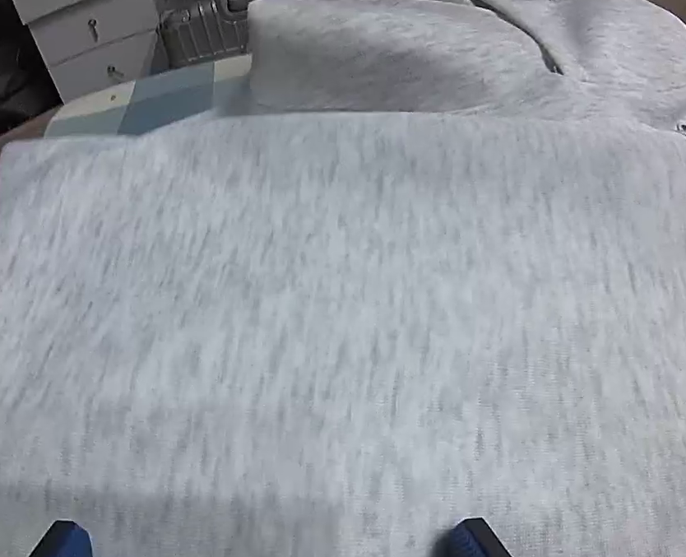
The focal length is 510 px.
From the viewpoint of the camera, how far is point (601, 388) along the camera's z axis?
126 millimetres

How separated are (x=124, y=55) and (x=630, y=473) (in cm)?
138.7

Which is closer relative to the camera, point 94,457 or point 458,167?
point 94,457

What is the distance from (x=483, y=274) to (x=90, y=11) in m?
1.307

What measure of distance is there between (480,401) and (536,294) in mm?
42

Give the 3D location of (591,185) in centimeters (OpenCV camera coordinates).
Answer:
(9.3, -3.9, 17.4)

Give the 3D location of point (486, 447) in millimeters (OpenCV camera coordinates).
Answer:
(36, 39, 115)

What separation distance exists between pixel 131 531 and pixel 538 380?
11.0 cm

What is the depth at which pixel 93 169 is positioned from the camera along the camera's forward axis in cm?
16.6

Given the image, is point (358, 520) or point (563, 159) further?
point (563, 159)

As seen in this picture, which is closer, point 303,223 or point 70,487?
point 70,487

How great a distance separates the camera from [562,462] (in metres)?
0.112

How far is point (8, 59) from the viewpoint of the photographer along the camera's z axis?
3.698ft

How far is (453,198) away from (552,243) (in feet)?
0.115

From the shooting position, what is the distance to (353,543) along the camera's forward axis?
100mm

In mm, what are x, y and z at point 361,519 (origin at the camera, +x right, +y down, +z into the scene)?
(5, 52, 103)

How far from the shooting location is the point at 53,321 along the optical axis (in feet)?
0.429

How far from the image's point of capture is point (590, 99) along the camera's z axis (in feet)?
0.828

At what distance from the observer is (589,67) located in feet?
0.898

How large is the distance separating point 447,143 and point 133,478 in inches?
5.77

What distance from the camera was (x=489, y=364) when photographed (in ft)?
0.426
